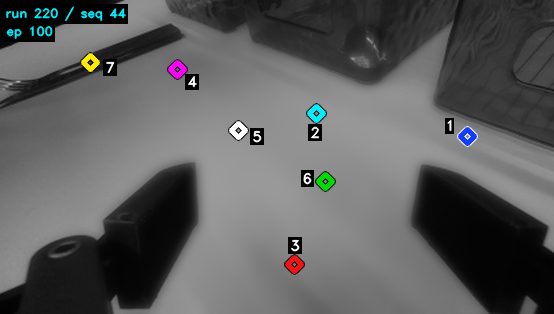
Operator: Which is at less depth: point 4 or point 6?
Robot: point 6
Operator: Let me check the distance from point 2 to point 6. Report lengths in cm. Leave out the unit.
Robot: 5.9
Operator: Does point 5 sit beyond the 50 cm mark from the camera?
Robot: No
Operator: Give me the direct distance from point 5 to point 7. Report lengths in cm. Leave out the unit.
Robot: 22.9
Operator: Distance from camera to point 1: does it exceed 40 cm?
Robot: No
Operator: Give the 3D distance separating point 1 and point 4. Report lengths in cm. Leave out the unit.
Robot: 24.9
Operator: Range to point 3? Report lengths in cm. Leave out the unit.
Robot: 13.0
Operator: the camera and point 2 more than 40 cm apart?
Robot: No
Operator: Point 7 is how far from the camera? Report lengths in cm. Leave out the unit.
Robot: 31.4
